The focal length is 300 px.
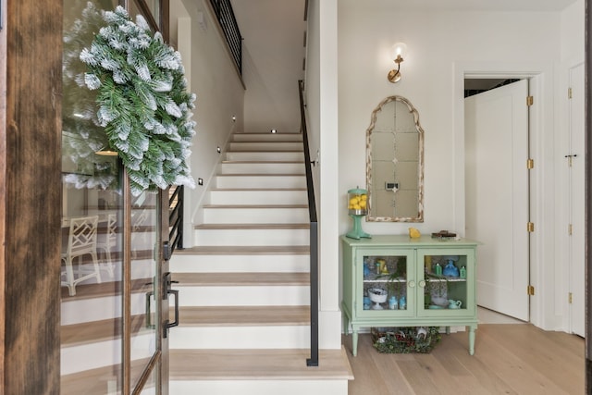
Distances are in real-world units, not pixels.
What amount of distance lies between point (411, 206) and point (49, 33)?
9.84 feet

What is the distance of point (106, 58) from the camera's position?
73 centimetres

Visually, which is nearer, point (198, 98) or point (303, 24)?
point (198, 98)

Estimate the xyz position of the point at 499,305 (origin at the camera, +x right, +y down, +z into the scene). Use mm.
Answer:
(2227, 1187, 3283)

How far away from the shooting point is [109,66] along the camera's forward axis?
74 cm

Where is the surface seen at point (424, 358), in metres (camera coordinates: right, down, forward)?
(1.07, 1.35, 2.51)

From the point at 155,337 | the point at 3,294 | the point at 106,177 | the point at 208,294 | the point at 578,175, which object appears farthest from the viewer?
the point at 578,175

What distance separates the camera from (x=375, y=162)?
9.96 ft

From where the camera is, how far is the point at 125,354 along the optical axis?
2.94 ft

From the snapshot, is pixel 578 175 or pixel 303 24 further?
pixel 303 24

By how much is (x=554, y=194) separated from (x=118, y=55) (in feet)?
12.5

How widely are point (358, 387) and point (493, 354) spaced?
1310 mm

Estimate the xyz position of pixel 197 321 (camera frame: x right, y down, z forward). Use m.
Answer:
(-0.69, 0.87, 2.09)

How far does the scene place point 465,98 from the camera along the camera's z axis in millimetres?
3537

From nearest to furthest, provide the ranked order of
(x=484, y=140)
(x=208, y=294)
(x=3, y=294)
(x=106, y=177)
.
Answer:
(x=3, y=294), (x=106, y=177), (x=208, y=294), (x=484, y=140)

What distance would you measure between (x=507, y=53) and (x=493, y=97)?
452 millimetres

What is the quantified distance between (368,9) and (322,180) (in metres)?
2.00

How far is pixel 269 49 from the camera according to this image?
5.96m

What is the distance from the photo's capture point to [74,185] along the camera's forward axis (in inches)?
26.5

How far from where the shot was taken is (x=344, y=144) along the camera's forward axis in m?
3.03

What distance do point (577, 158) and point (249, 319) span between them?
3.35 m

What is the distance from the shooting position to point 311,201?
2061mm

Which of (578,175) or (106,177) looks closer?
(106,177)
